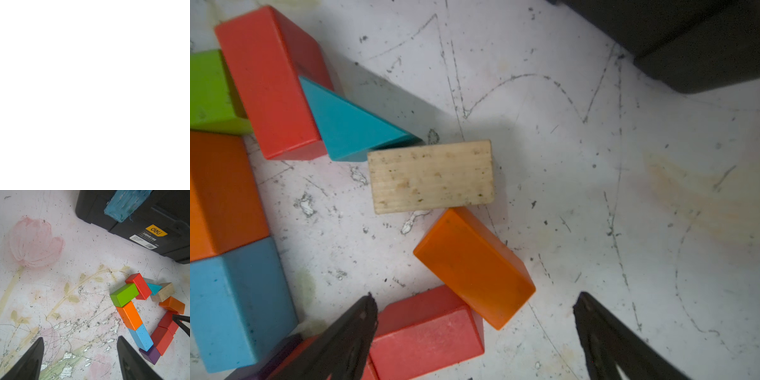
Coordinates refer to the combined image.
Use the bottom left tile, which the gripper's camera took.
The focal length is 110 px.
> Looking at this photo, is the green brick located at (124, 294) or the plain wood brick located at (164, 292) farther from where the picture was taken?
the plain wood brick
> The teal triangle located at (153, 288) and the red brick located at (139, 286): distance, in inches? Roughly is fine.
It comes to 2 in.
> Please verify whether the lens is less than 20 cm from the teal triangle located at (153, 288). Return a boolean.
False
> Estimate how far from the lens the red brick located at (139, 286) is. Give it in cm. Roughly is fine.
Close to 28 cm.
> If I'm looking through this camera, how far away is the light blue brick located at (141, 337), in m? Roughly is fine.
Approximately 0.27 m.
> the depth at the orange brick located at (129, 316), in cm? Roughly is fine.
It's about 26 cm away.
